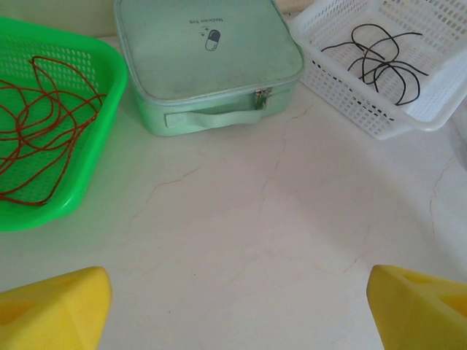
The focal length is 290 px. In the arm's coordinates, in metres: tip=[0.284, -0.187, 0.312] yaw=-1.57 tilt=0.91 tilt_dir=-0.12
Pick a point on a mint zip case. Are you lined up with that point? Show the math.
Mint zip case: pixel (208, 65)
Where the gripper would land if lowered vertically: (205, 306)
Offset right in the picture ≈ -0.010 m
Offset up in the picture ≈ 0.306 m
Picture right, in the arm's axes = (cos(yaw), sin(yaw)) = (cos(-1.57), sin(-1.57)) = (0.001, -1.000)
Picture up, in the arm's axes = (-sin(yaw), cos(yaw)) = (1.000, 0.001)
Move = offset right * picture right + offset up * picture up = -0.010 * (0.001, -1.000) + 0.306 * (1.000, 0.001) = (0.306, 0.010) m
Target = tip + move = (0.284, -0.187) + (0.306, 0.010) = (0.590, -0.177) m
Distance to move = sqrt(0.306^2 + 0.010^2) = 0.306 m
Lined up (within 0.02 m)? 0.306 >= 0.02, so no
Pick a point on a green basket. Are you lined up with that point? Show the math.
Green basket: pixel (109, 73)
Where the gripper would land if lowered vertically: (205, 306)
Offset right in the picture ≈ -0.145 m
Offset up in the picture ≈ 0.291 m
Picture right, in the arm's axes = (cos(yaw), sin(yaw)) = (cos(-1.57), sin(-1.57)) = (0.001, -1.000)
Picture up, in the arm's axes = (-sin(yaw), cos(yaw)) = (1.000, 0.001)
Move = offset right * picture right + offset up * picture up = -0.145 * (0.001, -1.000) + 0.291 * (1.000, 0.001) = (0.291, 0.145) m
Target = tip + move = (0.284, -0.187) + (0.291, 0.145) = (0.575, -0.042) m
Distance to move = sqrt(0.291^2 + 0.145^2) = 0.325 m
Lined up (within 0.02 m)? 0.325 >= 0.02, so no
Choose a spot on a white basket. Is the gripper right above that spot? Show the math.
White basket: pixel (328, 80)
Where the gripper would land if lowered vertically: (205, 306)
Offset right in the picture ≈ 0.182 m
Offset up in the picture ≈ 0.324 m
Picture right, in the arm's axes = (cos(yaw), sin(yaw)) = (cos(-1.57), sin(-1.57)) = (0.001, -1.000)
Picture up, in the arm's axes = (-sin(yaw), cos(yaw)) = (1.000, 0.001)
Move = offset right * picture right + offset up * picture up = 0.182 * (0.001, -1.000) + 0.324 * (1.000, 0.001) = (0.324, -0.182) m
Target = tip + move = (0.284, -0.187) + (0.324, -0.182) = (0.608, -0.369) m
Distance to move = sqrt(0.324^2 + (-0.182)^2) = 0.372 m
Lined up (within 0.02 m)? 0.372 >= 0.02, so no
